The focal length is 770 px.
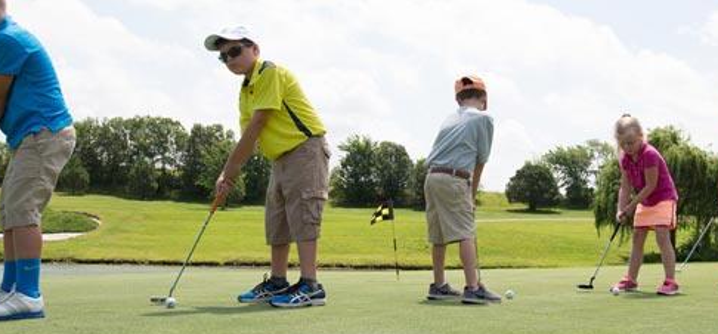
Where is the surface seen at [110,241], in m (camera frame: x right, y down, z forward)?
(-11.61, 3.54, 37.44)

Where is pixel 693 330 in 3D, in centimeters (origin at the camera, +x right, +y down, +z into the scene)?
(207, 101, 459)

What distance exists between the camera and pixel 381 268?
93.2ft

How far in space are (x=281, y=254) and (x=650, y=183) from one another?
385 cm

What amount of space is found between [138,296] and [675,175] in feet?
97.8

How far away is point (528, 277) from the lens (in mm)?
12655

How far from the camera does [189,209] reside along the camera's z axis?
72355mm

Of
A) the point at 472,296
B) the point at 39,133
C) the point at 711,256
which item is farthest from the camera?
the point at 711,256

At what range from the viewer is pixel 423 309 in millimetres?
6011

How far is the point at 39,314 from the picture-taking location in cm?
560

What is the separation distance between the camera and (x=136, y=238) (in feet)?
129

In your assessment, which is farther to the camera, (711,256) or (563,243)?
(563,243)

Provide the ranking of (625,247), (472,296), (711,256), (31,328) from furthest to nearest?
(625,247), (711,256), (472,296), (31,328)

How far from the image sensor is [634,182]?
8.19 metres

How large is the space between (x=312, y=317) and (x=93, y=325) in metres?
1.42

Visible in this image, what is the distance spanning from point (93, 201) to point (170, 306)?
6537 centimetres

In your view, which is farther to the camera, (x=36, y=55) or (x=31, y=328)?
(x=36, y=55)

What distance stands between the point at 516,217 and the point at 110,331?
7405 cm

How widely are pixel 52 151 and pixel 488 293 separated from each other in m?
3.82

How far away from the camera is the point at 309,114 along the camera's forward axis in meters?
6.70

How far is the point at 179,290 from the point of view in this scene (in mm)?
8705

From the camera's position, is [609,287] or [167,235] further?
[167,235]

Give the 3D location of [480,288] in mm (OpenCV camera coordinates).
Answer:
(1127, 1125, 7031)
